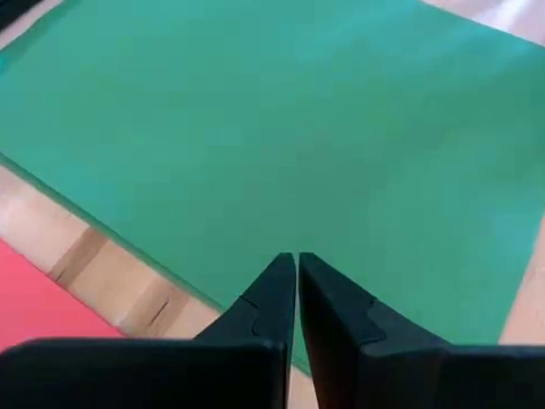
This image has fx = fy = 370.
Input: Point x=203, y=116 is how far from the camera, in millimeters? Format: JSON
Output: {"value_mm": 210}
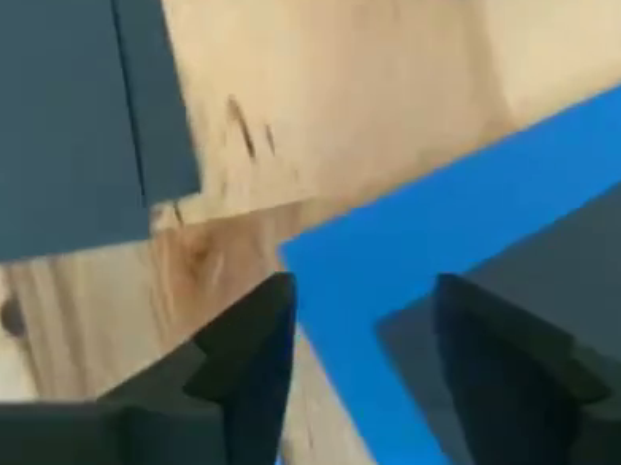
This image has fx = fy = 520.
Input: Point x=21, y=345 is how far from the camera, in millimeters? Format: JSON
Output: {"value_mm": 131}
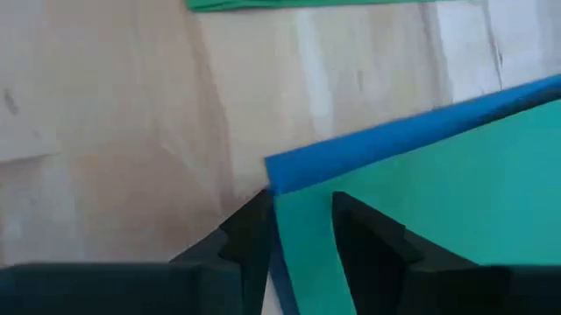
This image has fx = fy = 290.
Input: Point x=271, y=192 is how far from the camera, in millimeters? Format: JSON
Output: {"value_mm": 111}
